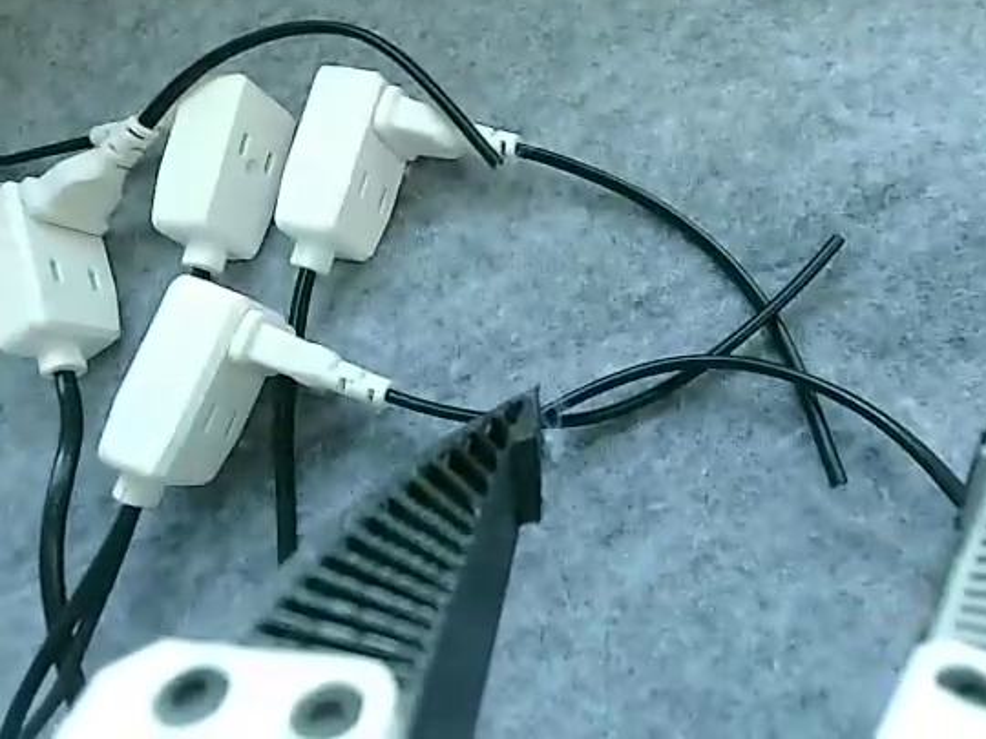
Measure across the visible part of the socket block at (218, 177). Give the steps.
True size: about 5.2 cm
Edge pixels: (197, 265), (244, 75)
Apparent size = sqrt((244 - 197)^2 + (265 - 75)^2) = 196 px
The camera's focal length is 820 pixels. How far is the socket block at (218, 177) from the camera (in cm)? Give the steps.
Distance from the camera = focal length * true size / apparent size = 820 * 5.2 / 196 = 21.8 cm
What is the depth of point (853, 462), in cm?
18.4
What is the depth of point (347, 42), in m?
0.236
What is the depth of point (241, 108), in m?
0.218
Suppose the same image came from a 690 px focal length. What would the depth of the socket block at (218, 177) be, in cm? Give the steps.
Distance from the camera = focal length * true size / apparent size = 690 * 5.2 / 196 = 18.3 cm
